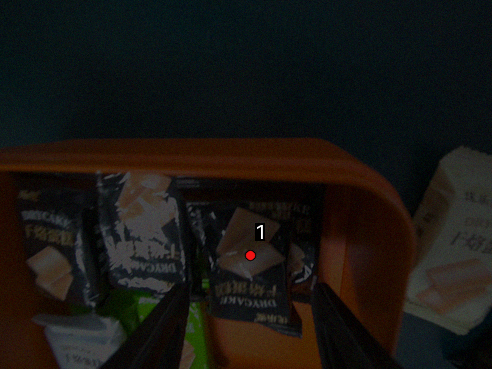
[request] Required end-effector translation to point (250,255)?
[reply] left by 1 mm, then up by 21 mm, then forward by 5 mm
